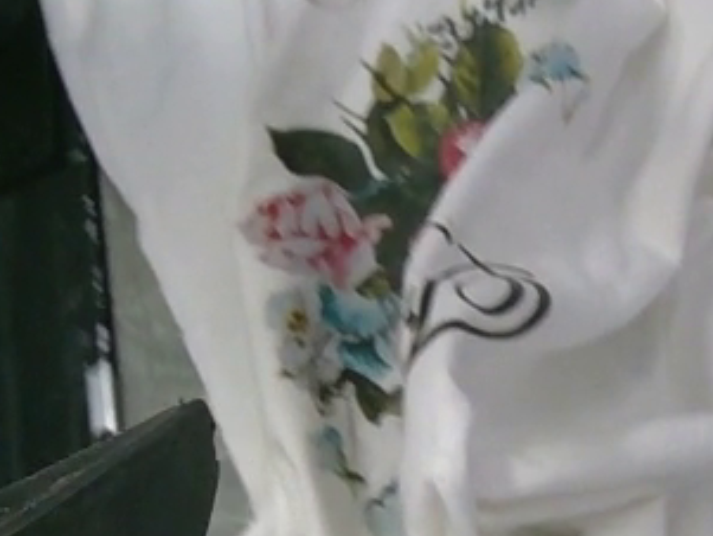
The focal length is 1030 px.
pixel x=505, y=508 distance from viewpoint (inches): 10.4
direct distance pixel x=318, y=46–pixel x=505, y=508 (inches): 10.2
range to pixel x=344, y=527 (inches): 14.5
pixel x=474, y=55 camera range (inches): 17.2
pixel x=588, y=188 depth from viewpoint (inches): 14.3
